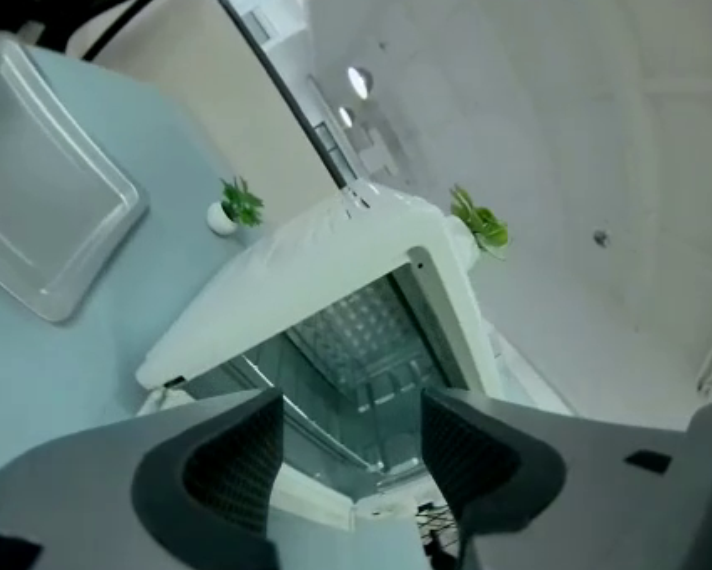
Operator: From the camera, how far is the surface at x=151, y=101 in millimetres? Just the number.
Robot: 361
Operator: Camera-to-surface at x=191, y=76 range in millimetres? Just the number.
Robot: 493
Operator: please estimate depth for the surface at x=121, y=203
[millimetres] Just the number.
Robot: 227
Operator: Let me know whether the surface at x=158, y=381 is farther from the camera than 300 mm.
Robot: nope
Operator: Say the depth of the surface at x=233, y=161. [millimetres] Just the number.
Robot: 620
